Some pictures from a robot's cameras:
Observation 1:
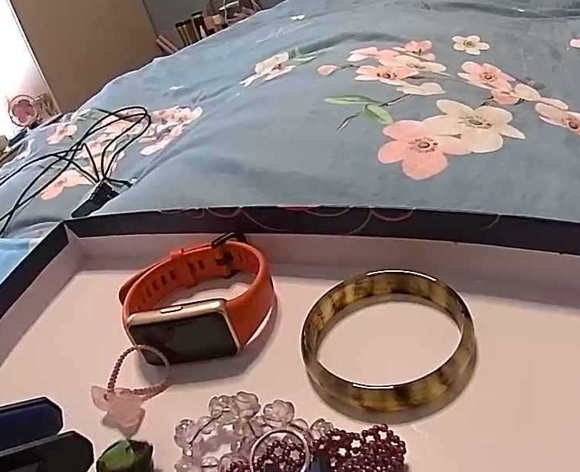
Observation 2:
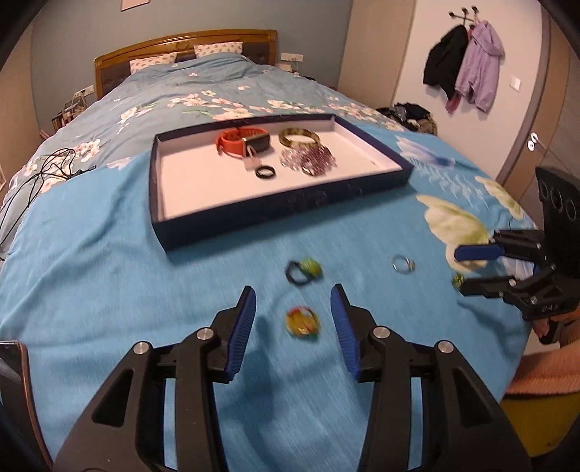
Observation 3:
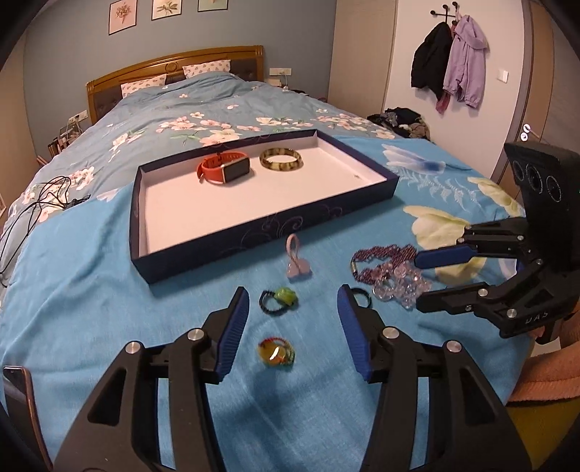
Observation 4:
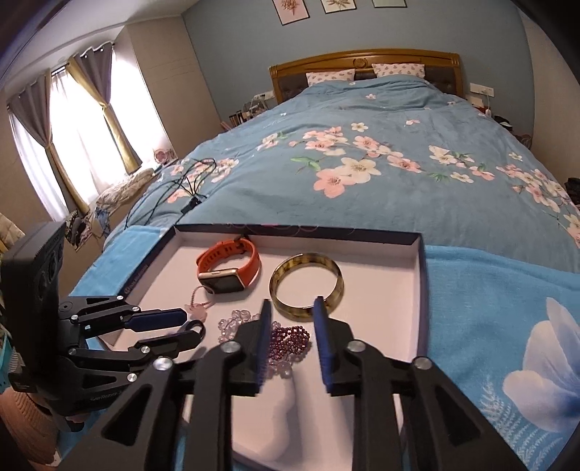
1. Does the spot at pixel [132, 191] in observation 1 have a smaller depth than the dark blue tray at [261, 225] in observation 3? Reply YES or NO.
NO
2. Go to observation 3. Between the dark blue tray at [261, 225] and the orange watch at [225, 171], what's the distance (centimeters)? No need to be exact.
about 11 cm
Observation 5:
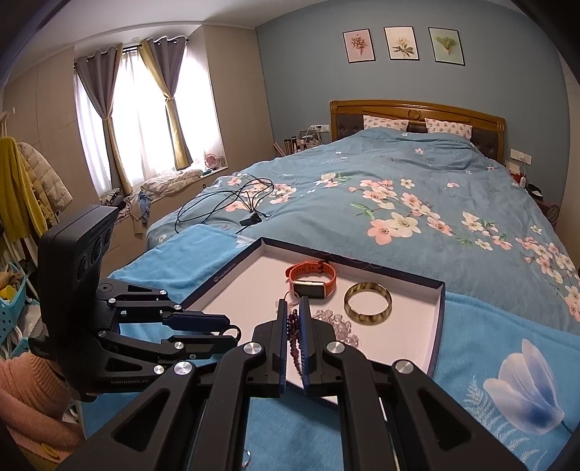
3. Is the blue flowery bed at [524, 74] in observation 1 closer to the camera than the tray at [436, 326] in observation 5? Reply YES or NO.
NO
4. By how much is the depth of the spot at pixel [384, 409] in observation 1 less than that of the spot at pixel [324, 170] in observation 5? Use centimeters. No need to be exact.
84 cm
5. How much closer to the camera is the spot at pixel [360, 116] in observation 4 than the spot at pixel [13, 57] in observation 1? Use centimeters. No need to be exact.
136 cm
